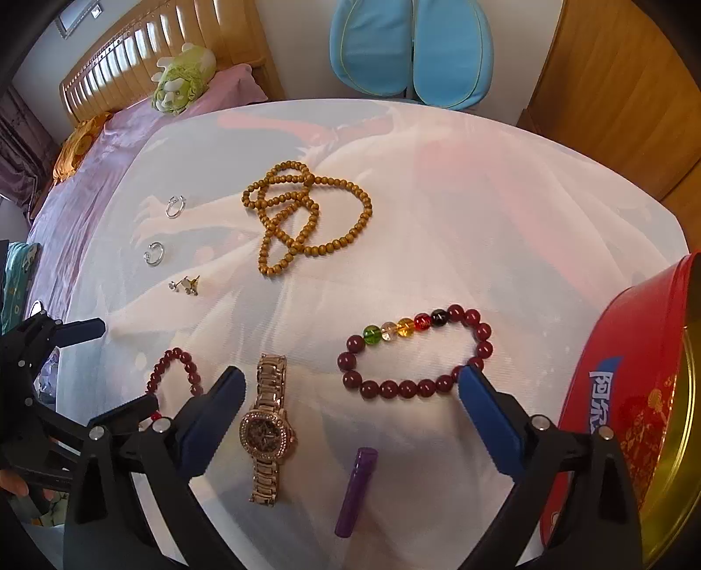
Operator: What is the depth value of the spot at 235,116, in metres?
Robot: about 0.224 m
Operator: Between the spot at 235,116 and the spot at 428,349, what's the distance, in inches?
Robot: about 11.3 in
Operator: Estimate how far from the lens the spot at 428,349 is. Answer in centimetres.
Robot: about 14.0 cm
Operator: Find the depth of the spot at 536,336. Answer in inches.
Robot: about 5.3 in
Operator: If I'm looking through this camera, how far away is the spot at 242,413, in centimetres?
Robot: about 13.6 cm
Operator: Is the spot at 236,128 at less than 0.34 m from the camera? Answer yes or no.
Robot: yes
